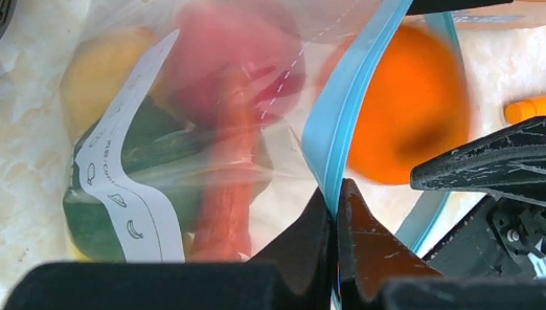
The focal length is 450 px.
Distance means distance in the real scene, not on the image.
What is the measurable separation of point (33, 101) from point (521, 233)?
47.0 centimetres

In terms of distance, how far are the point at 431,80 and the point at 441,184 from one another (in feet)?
0.165

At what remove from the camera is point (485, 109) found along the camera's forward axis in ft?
1.559

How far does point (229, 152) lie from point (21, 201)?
0.545 feet

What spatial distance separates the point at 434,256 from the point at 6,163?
36.3 cm

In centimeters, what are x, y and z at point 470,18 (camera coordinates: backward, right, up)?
(-37.6, 17.5, 12.1)

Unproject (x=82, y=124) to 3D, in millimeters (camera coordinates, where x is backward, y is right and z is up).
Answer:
(-315, -123, 21)

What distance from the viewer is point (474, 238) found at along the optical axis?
0.457m

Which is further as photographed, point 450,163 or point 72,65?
point 72,65

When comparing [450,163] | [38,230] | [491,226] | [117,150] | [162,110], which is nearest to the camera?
[450,163]

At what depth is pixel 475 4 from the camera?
0.196m

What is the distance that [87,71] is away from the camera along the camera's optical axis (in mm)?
314

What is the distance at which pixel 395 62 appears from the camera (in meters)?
0.182

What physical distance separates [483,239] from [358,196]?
0.397m

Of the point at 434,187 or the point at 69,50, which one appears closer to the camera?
the point at 434,187

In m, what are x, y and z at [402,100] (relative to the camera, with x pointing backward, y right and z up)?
(-0.182, 0.054, 0.023)

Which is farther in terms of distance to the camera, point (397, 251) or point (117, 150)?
point (117, 150)

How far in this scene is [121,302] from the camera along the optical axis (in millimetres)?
35

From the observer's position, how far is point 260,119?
0.223 metres

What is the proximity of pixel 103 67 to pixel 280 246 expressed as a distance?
25.6 cm

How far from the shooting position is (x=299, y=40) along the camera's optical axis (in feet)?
0.708

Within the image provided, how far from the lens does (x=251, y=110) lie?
22.1 cm

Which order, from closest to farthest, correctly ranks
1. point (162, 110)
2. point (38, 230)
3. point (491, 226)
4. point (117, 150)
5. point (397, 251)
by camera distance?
point (397, 251)
point (117, 150)
point (162, 110)
point (38, 230)
point (491, 226)
